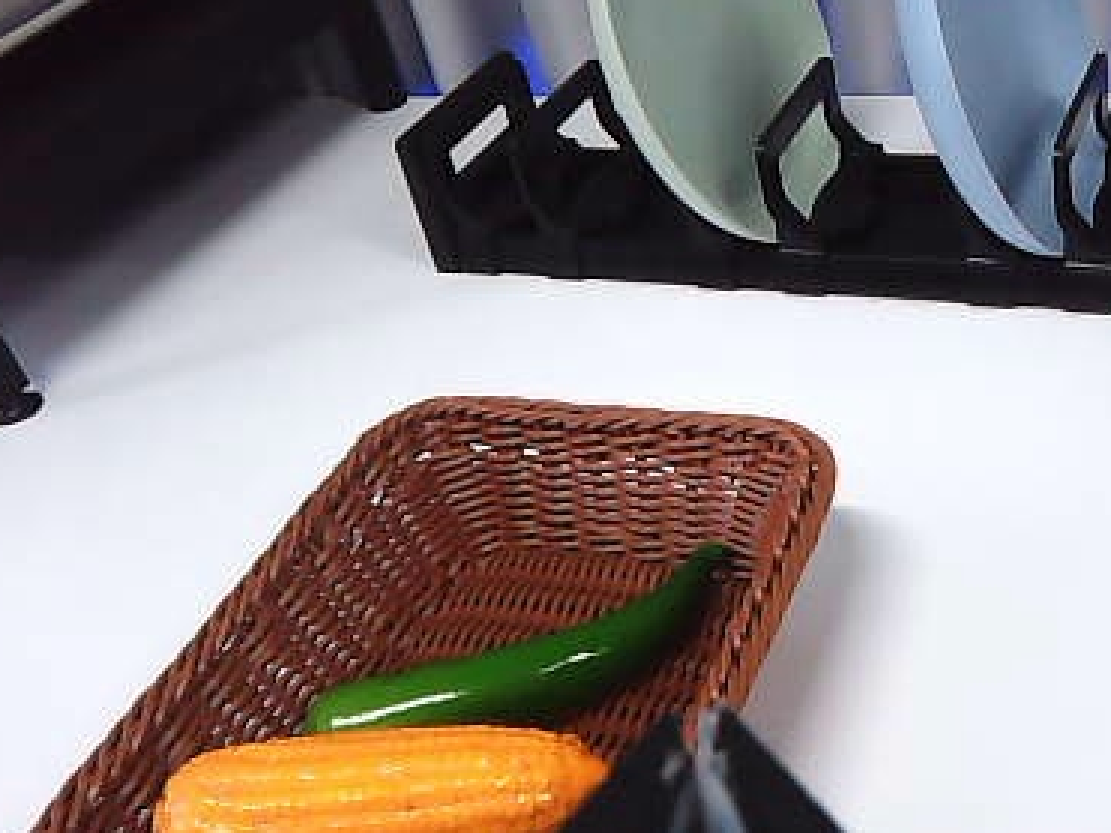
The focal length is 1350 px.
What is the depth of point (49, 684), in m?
0.555
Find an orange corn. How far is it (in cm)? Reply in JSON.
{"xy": [417, 798], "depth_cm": 40.0}
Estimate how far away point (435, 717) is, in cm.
44.0
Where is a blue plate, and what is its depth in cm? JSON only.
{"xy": [995, 40], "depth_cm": 64.5}
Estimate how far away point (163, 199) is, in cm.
92.3
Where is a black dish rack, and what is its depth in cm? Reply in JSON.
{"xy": [543, 205], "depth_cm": 73.6}
